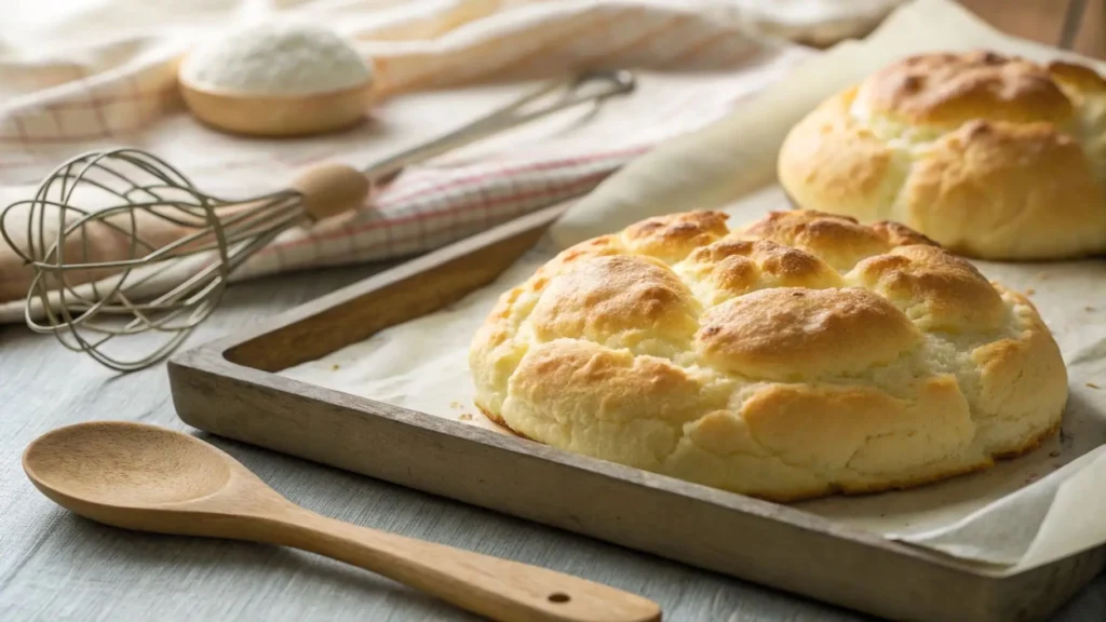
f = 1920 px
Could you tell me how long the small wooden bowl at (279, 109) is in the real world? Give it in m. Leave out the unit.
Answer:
0.093
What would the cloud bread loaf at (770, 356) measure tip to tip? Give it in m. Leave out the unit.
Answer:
0.211
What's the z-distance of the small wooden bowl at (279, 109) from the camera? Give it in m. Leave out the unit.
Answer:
0.998
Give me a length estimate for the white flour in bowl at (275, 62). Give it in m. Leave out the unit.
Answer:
0.096
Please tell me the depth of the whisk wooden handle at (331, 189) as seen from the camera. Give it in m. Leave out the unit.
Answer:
0.873
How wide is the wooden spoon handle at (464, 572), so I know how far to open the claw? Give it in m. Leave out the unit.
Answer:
0.017
